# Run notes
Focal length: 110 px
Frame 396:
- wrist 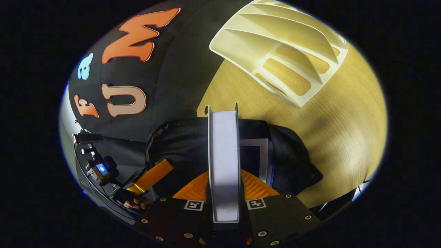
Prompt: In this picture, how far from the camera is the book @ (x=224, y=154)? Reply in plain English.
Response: The camera's distance to the book @ (x=224, y=154) comes out to 120 mm.

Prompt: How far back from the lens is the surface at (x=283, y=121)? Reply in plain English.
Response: The surface at (x=283, y=121) lies at roughly 240 mm from the camera.

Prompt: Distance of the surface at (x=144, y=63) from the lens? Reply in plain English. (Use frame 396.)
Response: The surface at (x=144, y=63) sits 336 mm from the camera.

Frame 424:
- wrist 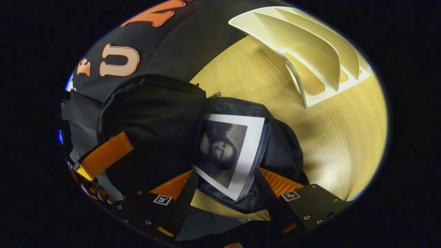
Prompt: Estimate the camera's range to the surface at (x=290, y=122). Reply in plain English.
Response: Seen from the camera, the surface at (x=290, y=122) lies at a depth of 188 mm.

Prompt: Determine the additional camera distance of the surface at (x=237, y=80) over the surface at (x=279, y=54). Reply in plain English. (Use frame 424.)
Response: Relative to the camera, the surface at (x=237, y=80) is deeper than the surface at (x=279, y=54) by 257 mm.

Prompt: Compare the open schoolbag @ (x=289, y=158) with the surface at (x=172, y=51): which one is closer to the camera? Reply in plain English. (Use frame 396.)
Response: Of the open schoolbag @ (x=289, y=158) and the surface at (x=172, y=51), nearest the camera position is the open schoolbag @ (x=289, y=158).

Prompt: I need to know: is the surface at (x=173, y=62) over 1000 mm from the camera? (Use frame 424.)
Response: No

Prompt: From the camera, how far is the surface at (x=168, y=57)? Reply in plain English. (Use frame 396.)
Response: Looking through the camera, the surface at (x=168, y=57) is about 370 mm away.

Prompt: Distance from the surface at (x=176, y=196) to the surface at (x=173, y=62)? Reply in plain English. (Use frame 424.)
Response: The distance from the surface at (x=173, y=62) to the surface at (x=176, y=196) is 643 mm.

